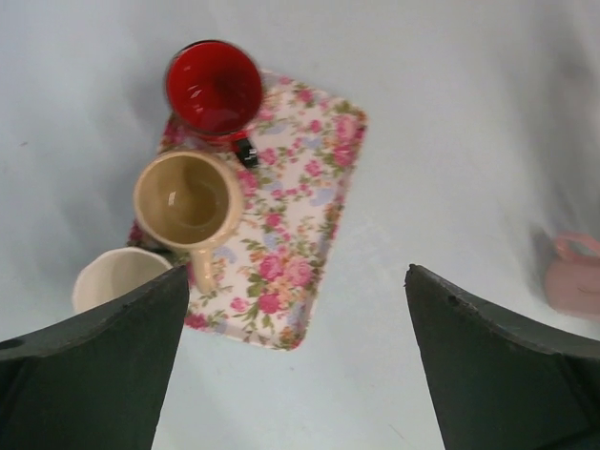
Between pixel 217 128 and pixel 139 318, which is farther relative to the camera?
pixel 217 128

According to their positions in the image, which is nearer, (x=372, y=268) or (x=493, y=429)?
(x=493, y=429)

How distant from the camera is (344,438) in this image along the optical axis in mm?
437

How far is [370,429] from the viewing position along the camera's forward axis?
17.45 inches

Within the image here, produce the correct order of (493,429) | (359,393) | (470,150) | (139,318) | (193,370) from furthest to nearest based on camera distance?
(470,150) → (359,393) → (193,370) → (139,318) → (493,429)

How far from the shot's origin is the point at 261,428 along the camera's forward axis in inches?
16.58

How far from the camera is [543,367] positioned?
0.064 metres

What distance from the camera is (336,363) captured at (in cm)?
43.8

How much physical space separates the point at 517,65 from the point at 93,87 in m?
0.523

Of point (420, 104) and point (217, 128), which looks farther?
point (420, 104)

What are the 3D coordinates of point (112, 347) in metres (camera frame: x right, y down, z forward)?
(-0.045, 0.029, 0.088)

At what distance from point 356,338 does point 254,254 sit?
159mm

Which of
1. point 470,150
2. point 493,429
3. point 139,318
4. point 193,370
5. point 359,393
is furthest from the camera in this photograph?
point 470,150

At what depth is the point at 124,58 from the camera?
1.329 ft

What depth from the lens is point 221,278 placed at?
16.35 inches

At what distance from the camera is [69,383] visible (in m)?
0.072

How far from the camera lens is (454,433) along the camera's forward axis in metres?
0.102

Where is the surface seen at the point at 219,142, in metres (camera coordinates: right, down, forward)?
(-0.076, -0.078, 0.354)

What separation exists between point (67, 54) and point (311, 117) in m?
0.270

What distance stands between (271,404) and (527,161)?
448mm

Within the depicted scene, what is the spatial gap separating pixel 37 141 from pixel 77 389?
1.331ft

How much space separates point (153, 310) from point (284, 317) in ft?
1.068

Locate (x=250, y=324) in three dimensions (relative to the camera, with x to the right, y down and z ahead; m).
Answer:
(-0.056, 0.113, 0.420)
